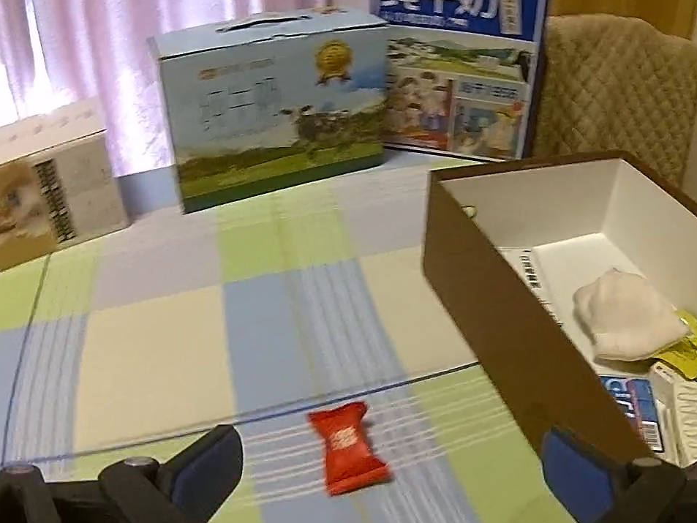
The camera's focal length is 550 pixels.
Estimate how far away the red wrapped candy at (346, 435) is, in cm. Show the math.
Actual size: about 6.4 cm
Edges: (339, 406), (360, 489)
Size in the image = sqrt((360 - 339)^2 + (489 - 406)^2) = 86 px
Distance from the camera = focal length * actual size / size in the image = 550 * 6.4 / 86 = 40.9 cm
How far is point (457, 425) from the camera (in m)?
0.422
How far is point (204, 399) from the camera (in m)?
0.429
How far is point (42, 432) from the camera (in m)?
0.385
